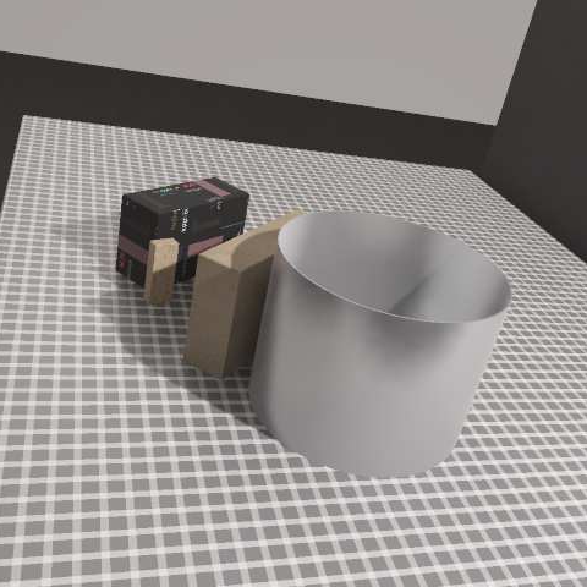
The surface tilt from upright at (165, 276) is 0°.
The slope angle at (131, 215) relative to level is 90°.
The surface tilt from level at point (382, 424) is 90°.
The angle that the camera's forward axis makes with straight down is 63°.
